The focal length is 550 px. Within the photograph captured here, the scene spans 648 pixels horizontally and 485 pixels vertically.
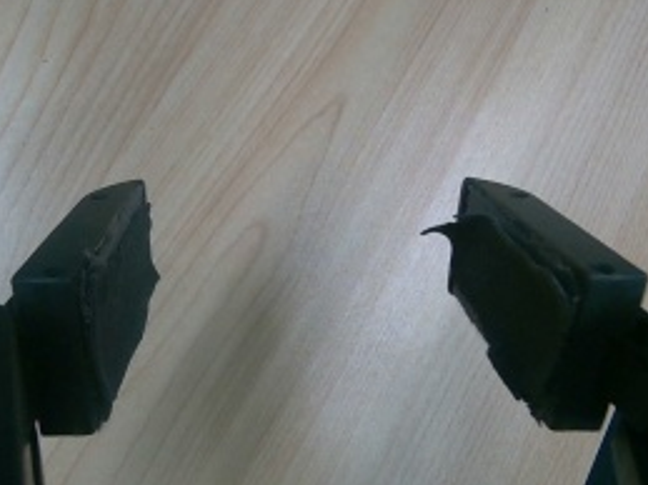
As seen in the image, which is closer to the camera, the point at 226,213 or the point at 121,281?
the point at 121,281

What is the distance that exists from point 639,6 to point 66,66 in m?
0.206

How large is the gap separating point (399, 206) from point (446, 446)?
75 mm

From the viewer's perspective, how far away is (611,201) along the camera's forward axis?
19.5cm

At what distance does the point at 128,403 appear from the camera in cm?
15.1

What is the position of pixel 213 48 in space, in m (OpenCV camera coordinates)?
(-0.036, -0.063, 0.172)

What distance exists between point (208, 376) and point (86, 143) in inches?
3.14

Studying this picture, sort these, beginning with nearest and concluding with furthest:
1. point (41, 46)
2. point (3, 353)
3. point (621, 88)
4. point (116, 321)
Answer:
point (3, 353)
point (116, 321)
point (41, 46)
point (621, 88)

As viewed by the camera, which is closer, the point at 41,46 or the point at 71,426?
the point at 71,426

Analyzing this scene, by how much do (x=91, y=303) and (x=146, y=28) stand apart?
0.127 m

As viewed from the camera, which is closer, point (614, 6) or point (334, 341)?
point (334, 341)

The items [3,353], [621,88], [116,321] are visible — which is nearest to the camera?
[3,353]

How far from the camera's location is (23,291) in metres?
0.067

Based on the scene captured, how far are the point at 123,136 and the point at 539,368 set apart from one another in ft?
0.436

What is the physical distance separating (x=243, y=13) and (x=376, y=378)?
0.410ft

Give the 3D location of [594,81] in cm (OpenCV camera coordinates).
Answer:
(9.5, -5.7, 20.2)

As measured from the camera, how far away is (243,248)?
0.165 m

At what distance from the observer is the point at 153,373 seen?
15.4 cm

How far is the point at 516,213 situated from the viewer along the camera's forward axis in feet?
0.296

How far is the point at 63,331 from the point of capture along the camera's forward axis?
0.070 meters

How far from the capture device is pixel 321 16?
18.2cm

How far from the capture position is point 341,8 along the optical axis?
0.184m

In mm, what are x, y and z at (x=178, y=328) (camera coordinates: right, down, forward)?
(-43, 25, 157)
